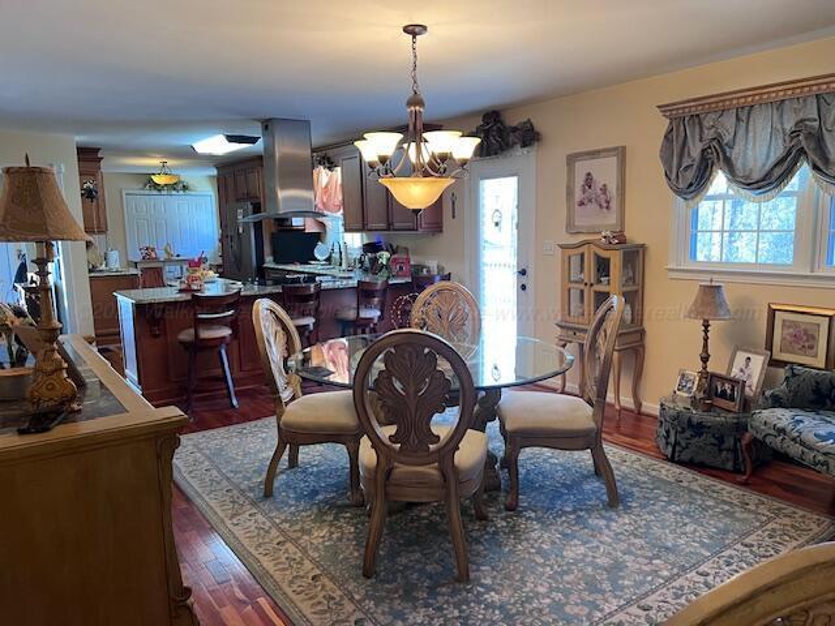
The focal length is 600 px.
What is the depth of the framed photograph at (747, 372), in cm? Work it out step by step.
Edge pixels: (760, 351), (748, 398)
Actual size ~ 28.4 cm
Size in pixels = sqrt((760 - 748)**2 + (398 - 351)**2) = 49 px
Distance from the camera = focal length * actual size / size in pixels = 600 * 28.4 / 49 = 347.8 cm
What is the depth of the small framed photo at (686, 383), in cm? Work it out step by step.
Edge pixels: (689, 370), (683, 396)
Actual size ~ 16.8 cm
Size in pixels = sqrt((689 - 683)**2 + (396 - 370)**2) = 27 px
Distance from the camera = focal length * actual size / size in pixels = 600 * 16.8 / 27 = 373.3 cm
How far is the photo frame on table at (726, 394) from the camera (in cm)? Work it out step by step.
Edge pixels: (726, 375), (726, 411)
Actual size ~ 20.5 cm
Size in pixels = 411 - 375 = 36 px
Distance from the camera = focal length * actual size / size in pixels = 600 * 20.5 / 36 = 341.7 cm
